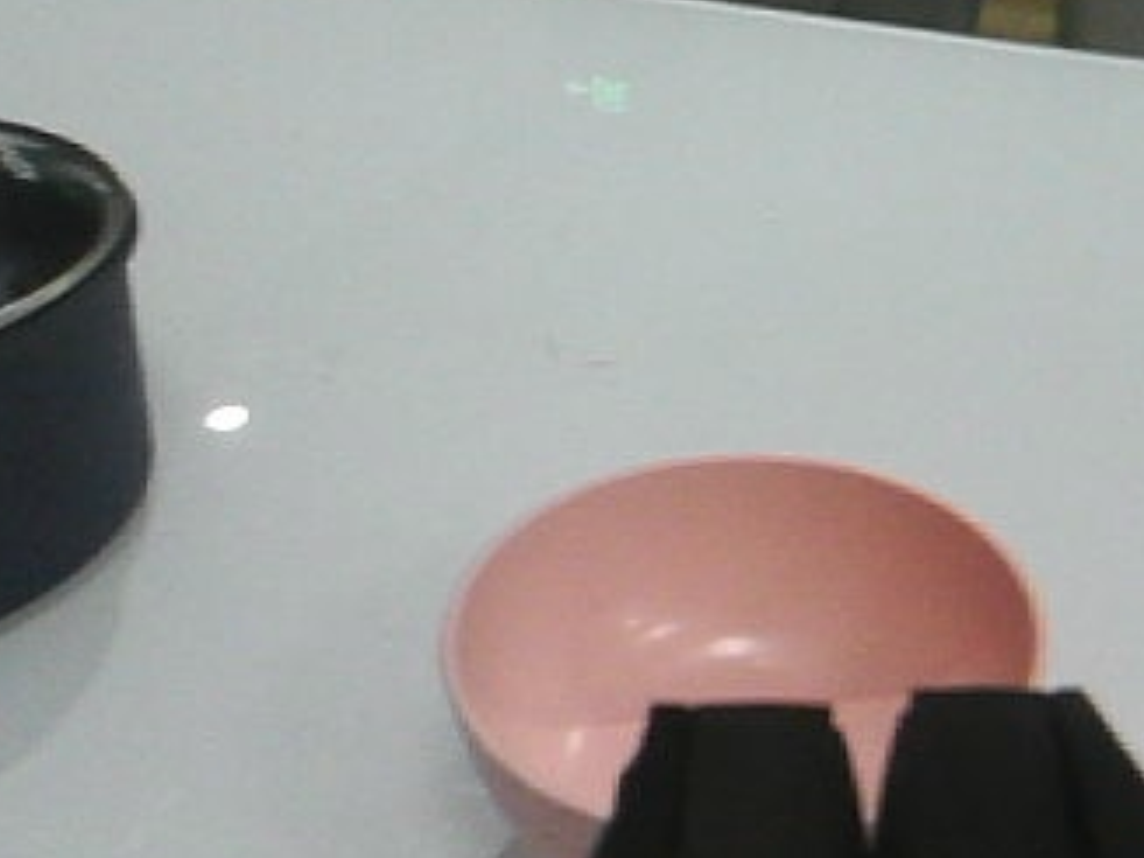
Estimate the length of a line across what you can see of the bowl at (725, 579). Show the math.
Real size ≈ 13.4 cm
Edges: (449, 680), (1031, 598)
Size in pixels = √((1031 - 449)² + (680 - 598)²) = 588 px
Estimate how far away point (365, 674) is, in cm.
45.1
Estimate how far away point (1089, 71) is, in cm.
88.0
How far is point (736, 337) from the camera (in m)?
0.62
